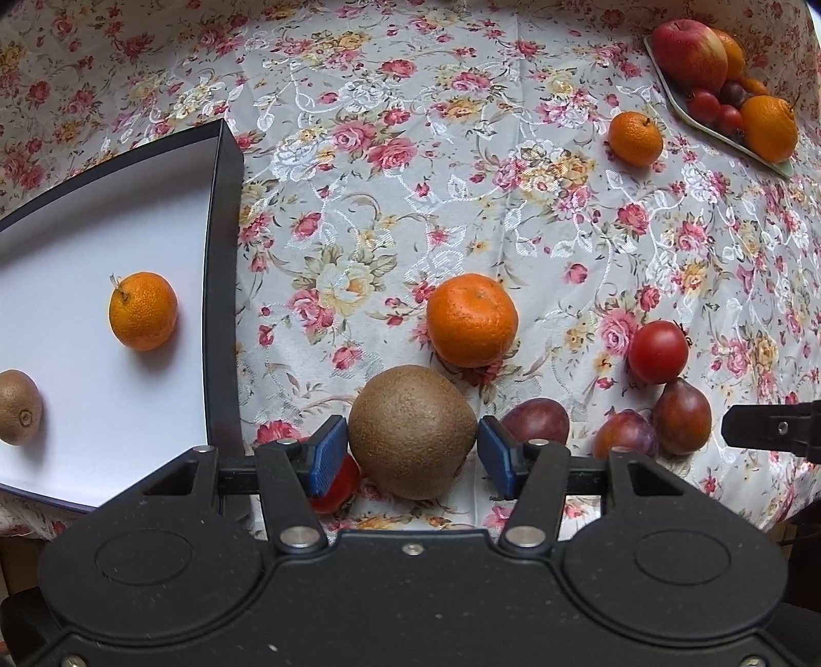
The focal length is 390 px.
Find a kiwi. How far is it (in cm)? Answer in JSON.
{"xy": [413, 431], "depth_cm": 14.7}
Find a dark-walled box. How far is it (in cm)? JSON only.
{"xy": [226, 215], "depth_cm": 18.3}
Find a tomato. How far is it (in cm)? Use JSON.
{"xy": [659, 351], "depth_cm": 17.0}
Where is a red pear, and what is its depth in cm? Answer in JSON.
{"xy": [682, 416], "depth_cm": 16.2}
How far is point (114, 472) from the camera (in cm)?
17.1
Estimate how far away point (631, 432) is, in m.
0.161
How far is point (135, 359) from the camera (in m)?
0.186
